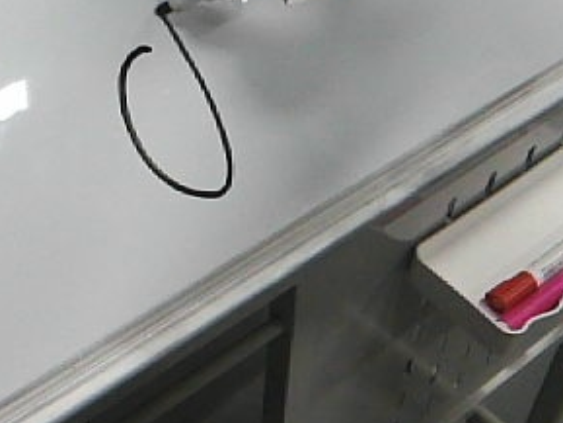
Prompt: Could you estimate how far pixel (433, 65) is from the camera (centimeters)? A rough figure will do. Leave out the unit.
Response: 47

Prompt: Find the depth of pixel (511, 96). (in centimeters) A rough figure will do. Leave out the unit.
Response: 50

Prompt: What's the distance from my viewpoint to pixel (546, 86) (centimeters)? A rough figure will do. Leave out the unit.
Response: 51

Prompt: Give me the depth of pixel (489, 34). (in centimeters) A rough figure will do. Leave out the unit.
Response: 49

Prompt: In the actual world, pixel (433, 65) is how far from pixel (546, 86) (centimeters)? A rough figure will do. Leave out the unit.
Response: 8

